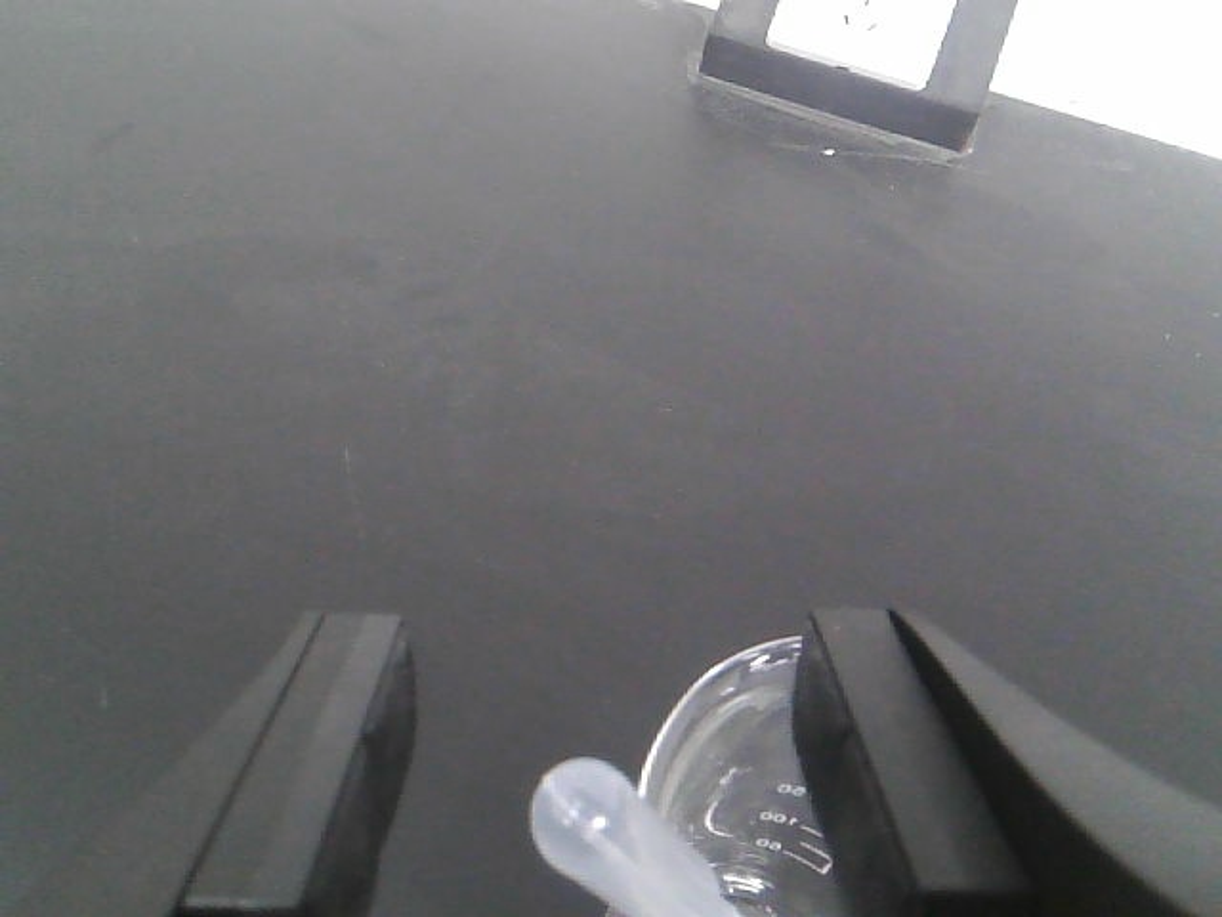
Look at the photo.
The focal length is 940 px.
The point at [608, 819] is 102 millimeters above the table.
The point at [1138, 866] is 162 millimeters above the table.
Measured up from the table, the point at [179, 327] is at 0 millimeters.
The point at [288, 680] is 132 millimeters above the table.
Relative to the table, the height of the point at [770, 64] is 18 millimeters.
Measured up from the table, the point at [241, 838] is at 143 millimeters.
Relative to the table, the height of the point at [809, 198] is 0 millimeters.
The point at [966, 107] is 23 millimeters above the table.
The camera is 222 millimeters above the table.
